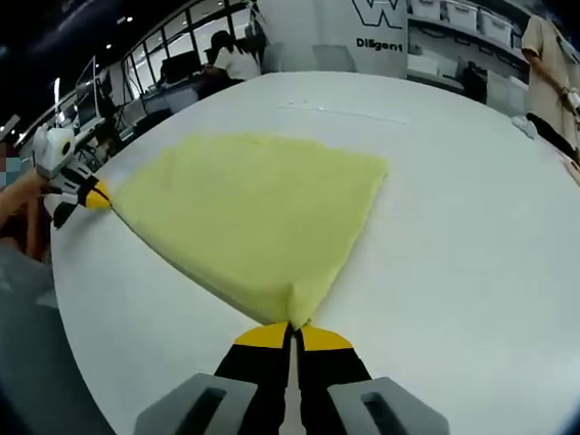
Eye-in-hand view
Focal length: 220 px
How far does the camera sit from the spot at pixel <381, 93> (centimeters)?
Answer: 49.2 centimeters
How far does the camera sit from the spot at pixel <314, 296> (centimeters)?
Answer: 13.3 centimeters
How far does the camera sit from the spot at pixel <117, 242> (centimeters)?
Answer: 21.0 centimeters
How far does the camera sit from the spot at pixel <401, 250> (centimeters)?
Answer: 15.7 centimeters
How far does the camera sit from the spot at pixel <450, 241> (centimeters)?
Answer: 15.4 centimeters
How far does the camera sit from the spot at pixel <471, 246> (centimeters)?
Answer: 14.5 centimeters
